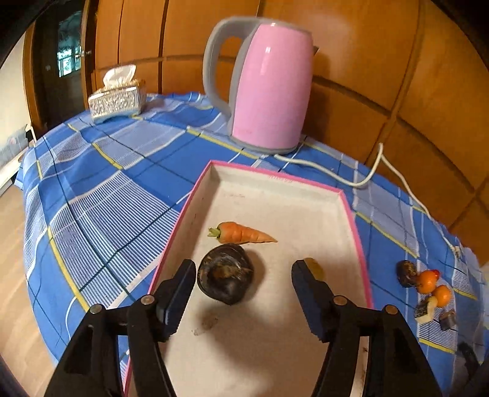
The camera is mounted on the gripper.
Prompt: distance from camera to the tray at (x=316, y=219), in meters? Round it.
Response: Around 0.23 m

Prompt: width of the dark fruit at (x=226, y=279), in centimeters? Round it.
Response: Around 4 cm

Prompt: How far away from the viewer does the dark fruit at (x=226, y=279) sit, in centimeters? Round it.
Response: Around 14 cm

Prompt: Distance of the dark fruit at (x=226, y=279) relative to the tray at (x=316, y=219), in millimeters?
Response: Around 152 mm

